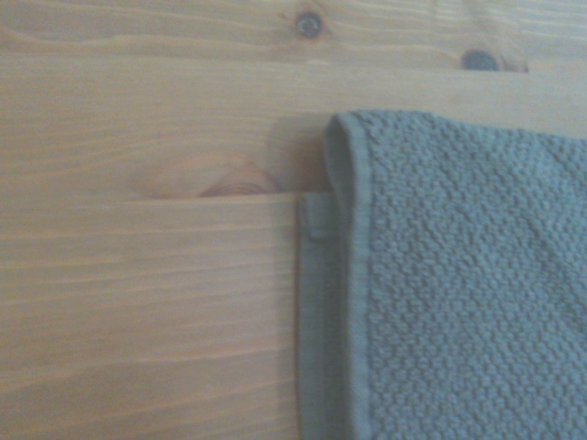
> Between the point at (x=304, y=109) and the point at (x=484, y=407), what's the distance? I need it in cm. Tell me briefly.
Straight line: 12.2cm.
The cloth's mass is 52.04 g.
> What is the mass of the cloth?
The cloth's mass is 52.04 g.
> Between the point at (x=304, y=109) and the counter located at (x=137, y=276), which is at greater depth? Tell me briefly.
The point at (x=304, y=109) is further away.
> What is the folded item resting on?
On the wooden surface.
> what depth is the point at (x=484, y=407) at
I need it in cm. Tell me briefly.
It's 18.9cm away.
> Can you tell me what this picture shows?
A folded, textured grey-green cloth lies on a light wooden surface with visible grain and a few dark knots.
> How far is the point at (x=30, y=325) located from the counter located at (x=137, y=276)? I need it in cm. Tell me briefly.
Around 3.2cm.
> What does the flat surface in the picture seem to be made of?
It seems to be made of pale, knotty wood.
